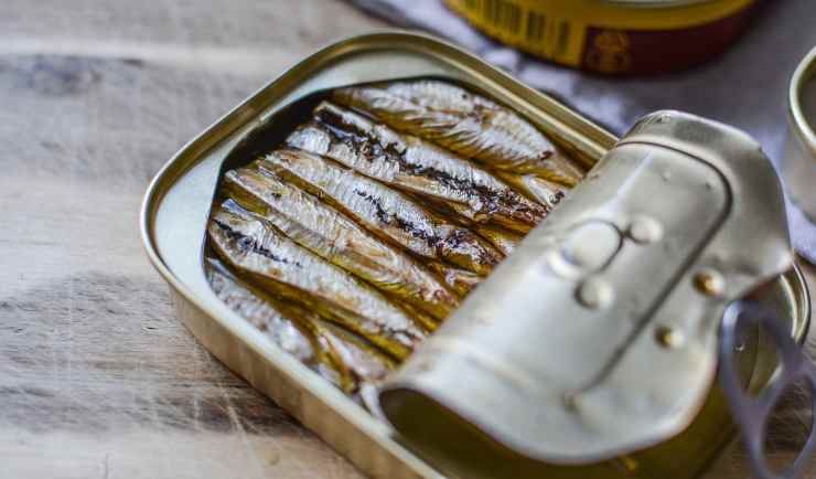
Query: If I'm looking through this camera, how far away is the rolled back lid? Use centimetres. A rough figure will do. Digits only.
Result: 19
